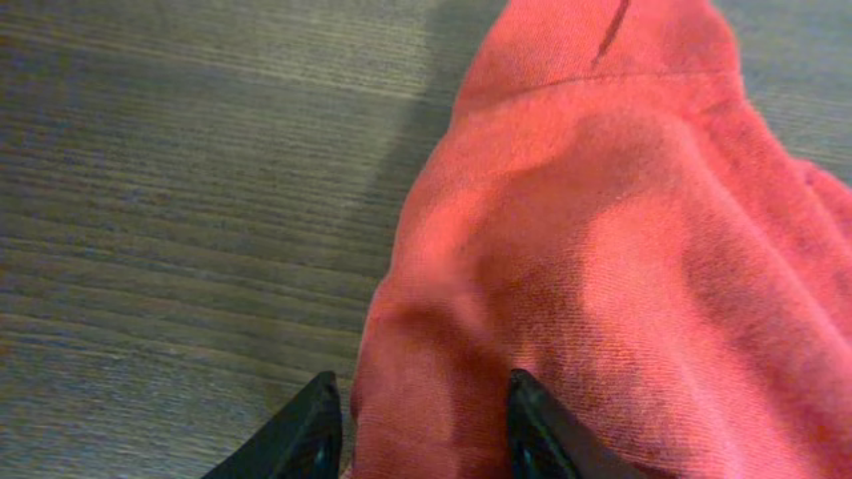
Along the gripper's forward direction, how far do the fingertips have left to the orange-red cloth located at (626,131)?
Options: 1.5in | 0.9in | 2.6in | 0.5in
1.5in
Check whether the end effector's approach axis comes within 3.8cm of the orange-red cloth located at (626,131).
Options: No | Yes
No
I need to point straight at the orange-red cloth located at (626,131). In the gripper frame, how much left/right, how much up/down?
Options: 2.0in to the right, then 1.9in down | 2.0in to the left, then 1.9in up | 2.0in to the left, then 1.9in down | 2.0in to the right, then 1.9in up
2.0in to the right, then 1.9in up
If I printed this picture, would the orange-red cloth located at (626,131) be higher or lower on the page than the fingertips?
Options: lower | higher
higher
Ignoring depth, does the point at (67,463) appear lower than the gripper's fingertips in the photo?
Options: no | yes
yes
